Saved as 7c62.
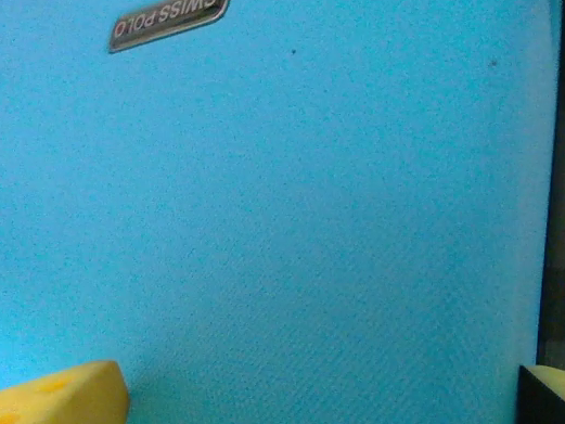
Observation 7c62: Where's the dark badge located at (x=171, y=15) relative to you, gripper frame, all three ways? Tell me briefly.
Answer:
Approximately 5.3 centimeters left, 7.4 centimeters up and 10.7 centimeters forward.
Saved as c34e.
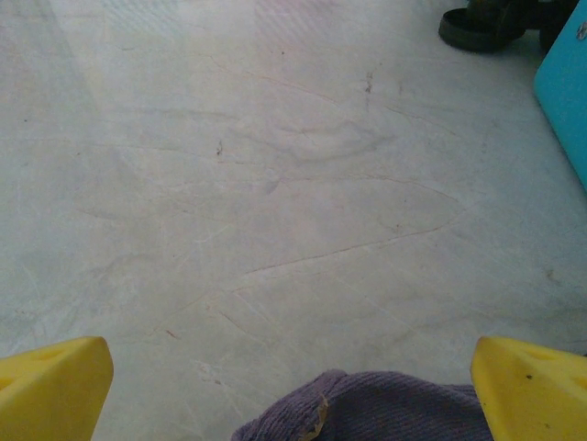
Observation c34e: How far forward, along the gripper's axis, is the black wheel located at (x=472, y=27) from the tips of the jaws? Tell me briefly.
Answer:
Approximately 24.6 centimeters.
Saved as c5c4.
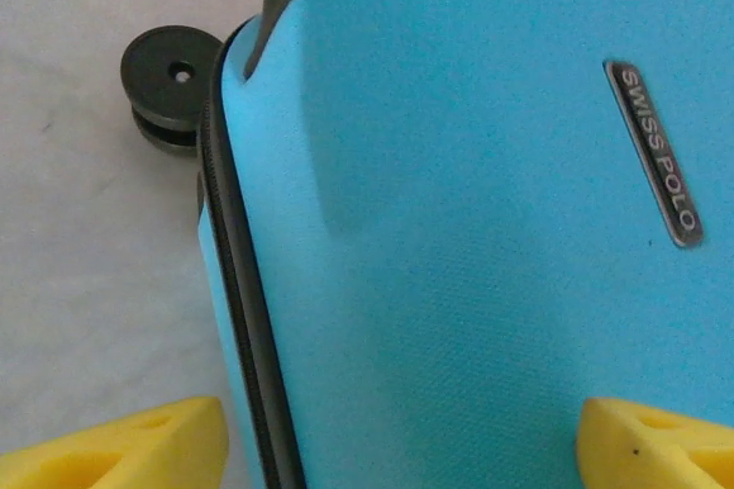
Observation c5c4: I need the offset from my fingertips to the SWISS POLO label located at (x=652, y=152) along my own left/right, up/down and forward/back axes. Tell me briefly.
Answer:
6.8 centimeters right, 3.4 centimeters up and 6.1 centimeters forward to get there.
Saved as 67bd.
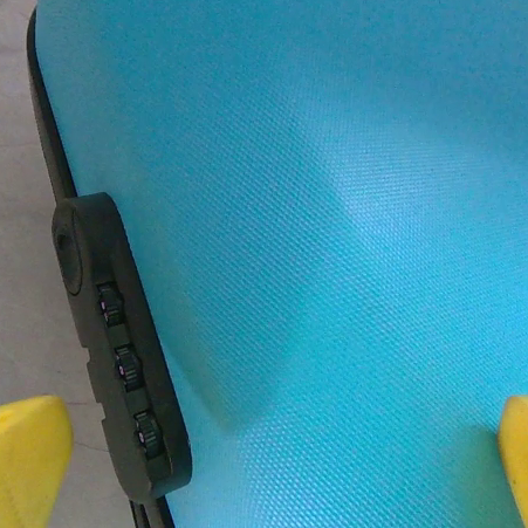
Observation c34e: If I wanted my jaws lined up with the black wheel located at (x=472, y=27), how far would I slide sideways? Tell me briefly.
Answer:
14.3 centimeters right, approximately.
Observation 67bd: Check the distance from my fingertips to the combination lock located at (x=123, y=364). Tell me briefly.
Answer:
approx 3.8 centimeters
